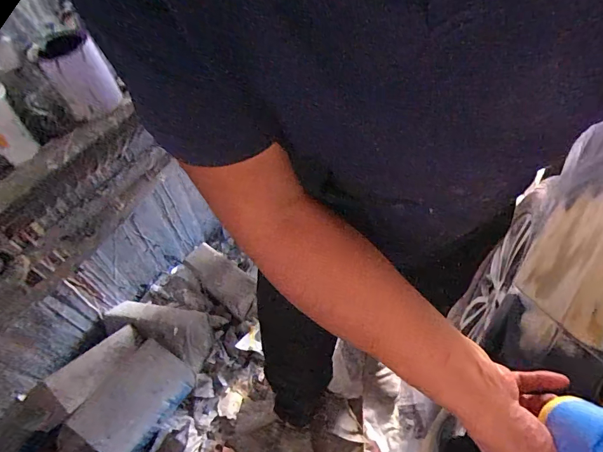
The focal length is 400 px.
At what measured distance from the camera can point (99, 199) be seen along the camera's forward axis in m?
0.959

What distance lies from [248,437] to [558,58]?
1.142 m

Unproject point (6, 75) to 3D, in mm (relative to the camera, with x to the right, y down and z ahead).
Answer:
(-498, -255, 671)

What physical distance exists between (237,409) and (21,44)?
1032 mm

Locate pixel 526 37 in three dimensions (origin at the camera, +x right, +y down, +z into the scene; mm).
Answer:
(179, -150, 316)

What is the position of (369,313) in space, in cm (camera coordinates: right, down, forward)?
(5.9, 7.5, 34.3)

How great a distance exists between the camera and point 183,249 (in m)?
1.362

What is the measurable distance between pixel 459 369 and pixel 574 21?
0.289 m

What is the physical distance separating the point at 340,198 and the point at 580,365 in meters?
0.313

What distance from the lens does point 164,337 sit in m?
1.057

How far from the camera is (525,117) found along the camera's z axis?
327mm

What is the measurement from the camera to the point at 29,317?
94.3 centimetres

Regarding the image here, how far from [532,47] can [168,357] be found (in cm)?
102.5

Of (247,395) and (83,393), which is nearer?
(83,393)

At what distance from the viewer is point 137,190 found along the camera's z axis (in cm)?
103.7

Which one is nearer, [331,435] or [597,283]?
[597,283]

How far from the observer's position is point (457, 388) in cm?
34.1

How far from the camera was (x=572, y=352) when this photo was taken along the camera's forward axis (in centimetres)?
43.5

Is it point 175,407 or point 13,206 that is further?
point 175,407

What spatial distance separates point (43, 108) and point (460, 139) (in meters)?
0.743

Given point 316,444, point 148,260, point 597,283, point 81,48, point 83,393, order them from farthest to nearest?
point 148,260, point 316,444, point 83,393, point 81,48, point 597,283

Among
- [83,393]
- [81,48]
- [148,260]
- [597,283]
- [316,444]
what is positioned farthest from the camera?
[148,260]

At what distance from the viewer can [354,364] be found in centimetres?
125.8
